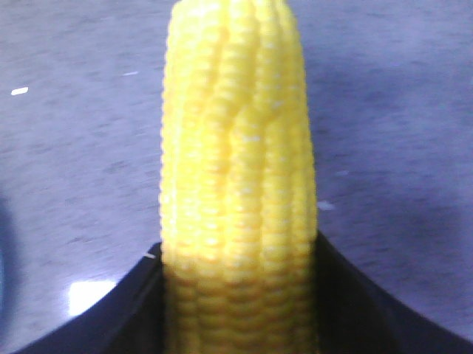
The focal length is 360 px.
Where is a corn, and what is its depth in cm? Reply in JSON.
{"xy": [239, 212], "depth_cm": 8.8}
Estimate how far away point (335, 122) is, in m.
0.220
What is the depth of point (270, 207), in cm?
9.1
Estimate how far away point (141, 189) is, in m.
0.226
